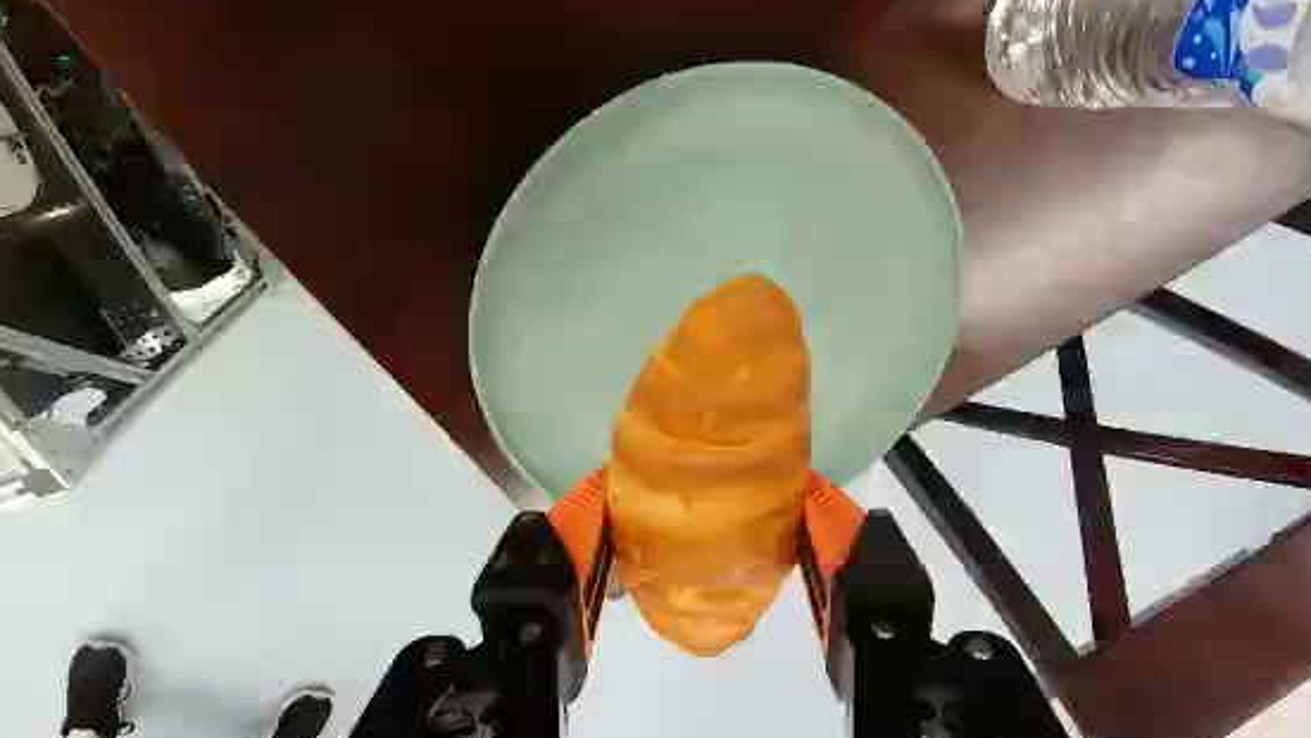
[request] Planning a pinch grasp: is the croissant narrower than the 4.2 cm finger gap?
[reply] No.
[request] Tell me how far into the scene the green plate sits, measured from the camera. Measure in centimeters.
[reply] 26.1
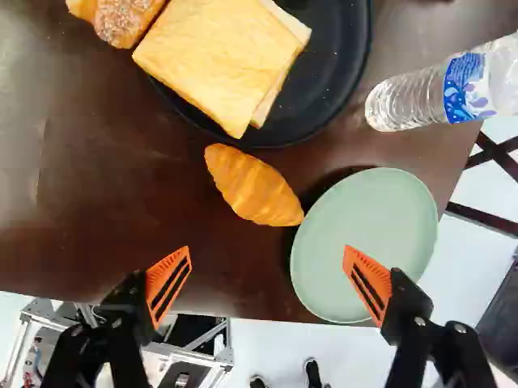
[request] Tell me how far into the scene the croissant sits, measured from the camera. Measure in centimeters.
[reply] 20.4
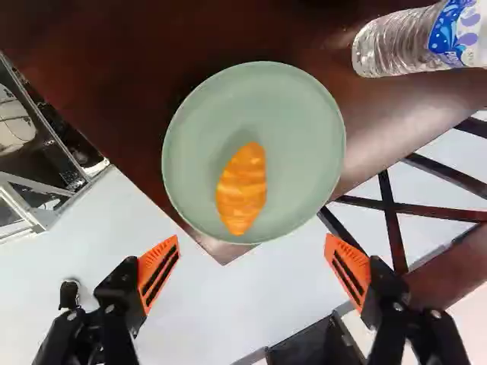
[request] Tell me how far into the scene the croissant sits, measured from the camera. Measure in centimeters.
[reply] 23.2
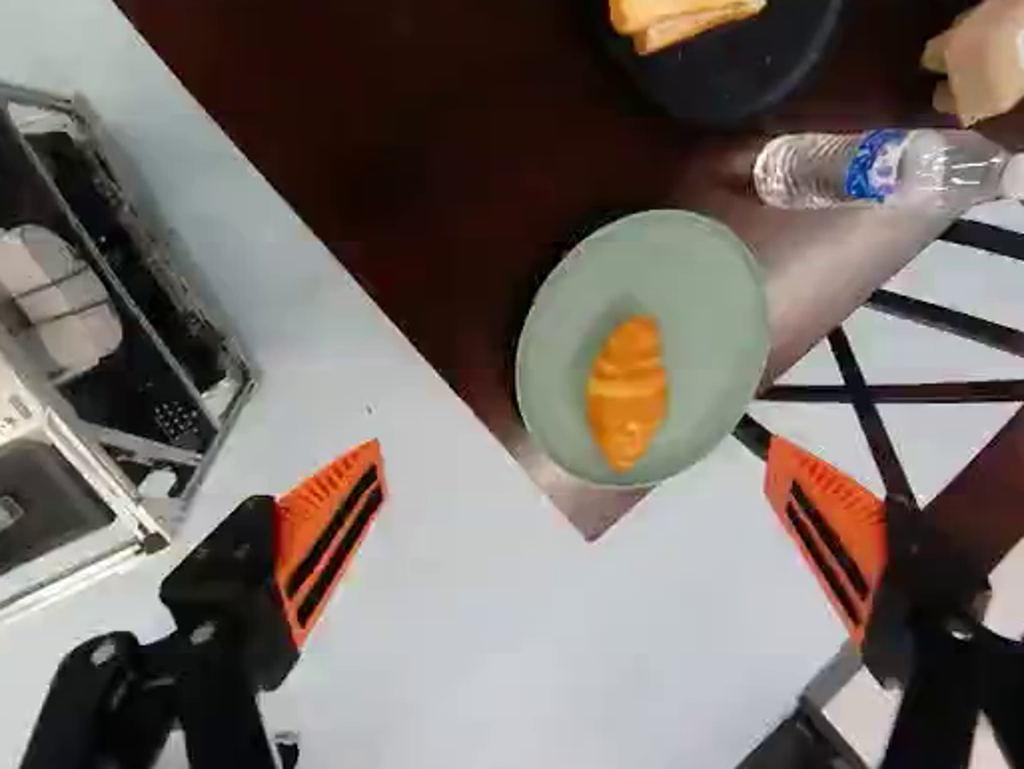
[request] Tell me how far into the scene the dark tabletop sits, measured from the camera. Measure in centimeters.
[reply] 30.0
